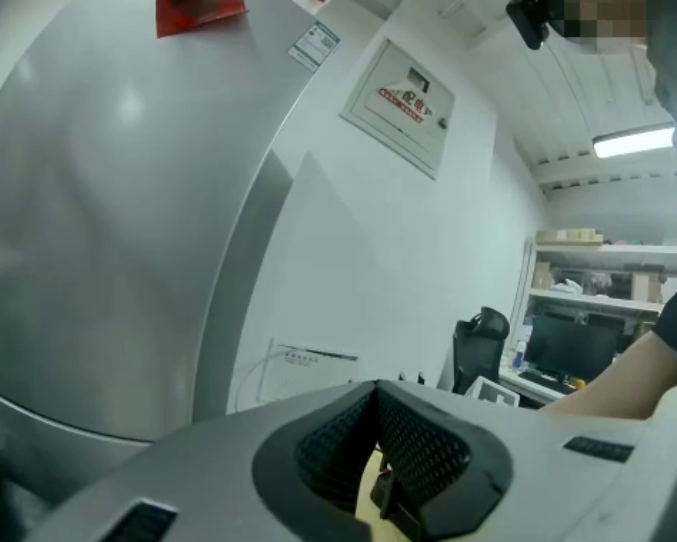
[request] Check if the surface at (507, 212) is closer to camera than the surface at (440, 150).
[reply] Nope
[request] Find the depth of the surface at (296, 322). Give it in cm. No need to be exact.
[reply] Approx. 67cm
[request] Given 60cm, is the surface at (512, 105) nearer the camera than that?
[reply] Nope
[request] What depth does the camera see the surface at (436, 361) at (cm)? No need to be exact.
[reply] Approx. 90cm
[request] Taking depth into account, what's the distance between the surface at (436, 361) and the surface at (296, 322) (cm)? No need to be exact.
[reply] Approx. 68cm
[request] Quick one: depth of the surface at (399, 393) (cm)? No need to be exact.
[reply] Approx. 9cm
